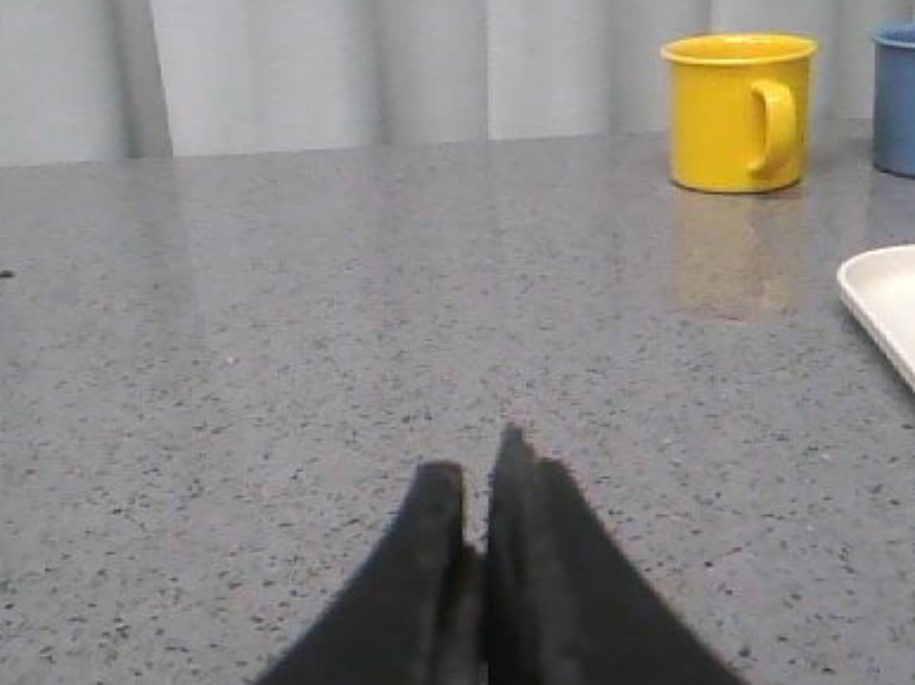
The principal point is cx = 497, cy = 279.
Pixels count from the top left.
Suppose the camera sits at the origin with axes x right, y down, z forward. Where, in cm, is the yellow mug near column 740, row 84?
(11.7, -9.4, 55.9)
